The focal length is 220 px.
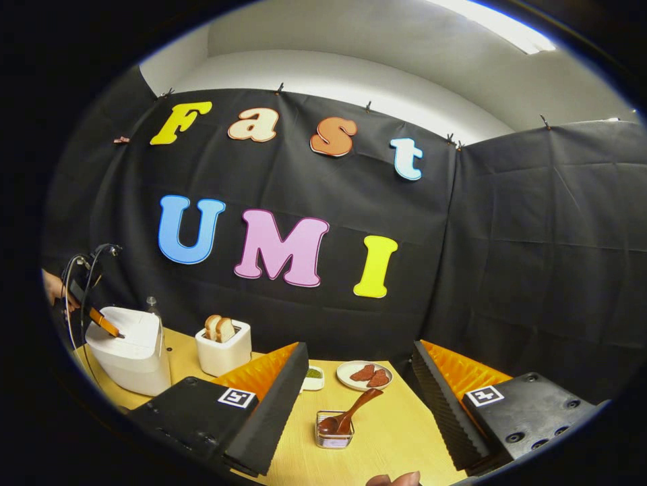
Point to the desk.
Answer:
(393, 432)

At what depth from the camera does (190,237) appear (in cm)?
82.2

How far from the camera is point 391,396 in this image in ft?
1.62

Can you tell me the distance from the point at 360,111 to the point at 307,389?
1.46m

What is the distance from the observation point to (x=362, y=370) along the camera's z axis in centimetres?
65.5

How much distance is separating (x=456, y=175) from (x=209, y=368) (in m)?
1.59

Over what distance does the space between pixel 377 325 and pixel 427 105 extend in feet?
5.47

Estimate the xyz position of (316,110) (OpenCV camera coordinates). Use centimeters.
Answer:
(-7.1, -79.7, 95.7)

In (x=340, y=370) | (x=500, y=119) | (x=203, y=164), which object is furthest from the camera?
(x=500, y=119)

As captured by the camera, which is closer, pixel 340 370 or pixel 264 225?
pixel 340 370

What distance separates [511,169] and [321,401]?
1.37 meters

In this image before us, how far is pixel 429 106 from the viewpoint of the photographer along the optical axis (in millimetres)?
1139

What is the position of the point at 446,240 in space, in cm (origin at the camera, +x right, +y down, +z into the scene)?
(65.6, -1.7, 103.1)

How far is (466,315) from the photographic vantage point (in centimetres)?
77.6

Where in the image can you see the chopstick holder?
[333,432]

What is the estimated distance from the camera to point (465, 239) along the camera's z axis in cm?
91.9

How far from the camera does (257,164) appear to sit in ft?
2.92

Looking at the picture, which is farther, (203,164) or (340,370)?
(203,164)

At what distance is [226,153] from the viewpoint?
0.85 m
